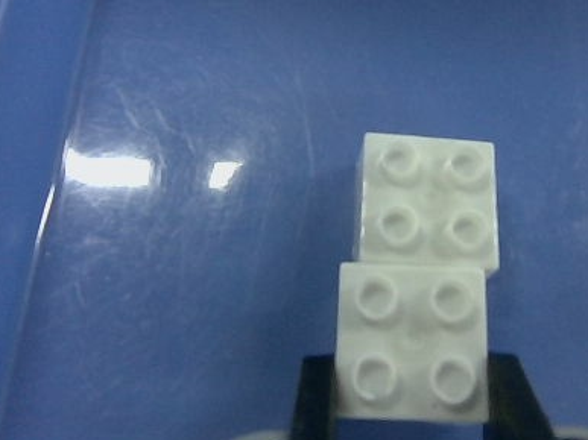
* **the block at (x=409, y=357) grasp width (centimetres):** 3.1
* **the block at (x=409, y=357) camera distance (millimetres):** 146
